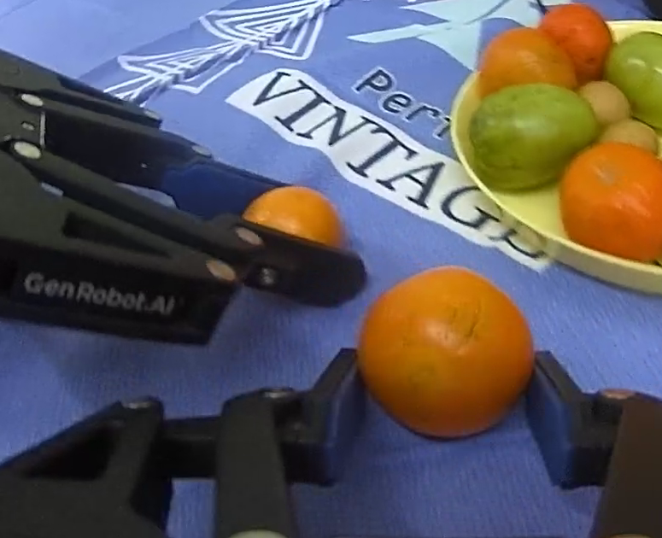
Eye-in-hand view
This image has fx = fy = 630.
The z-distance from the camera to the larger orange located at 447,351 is 0.117 m.
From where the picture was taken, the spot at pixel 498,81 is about 0.243 m away.
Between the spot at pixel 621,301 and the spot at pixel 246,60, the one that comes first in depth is the spot at pixel 621,301.
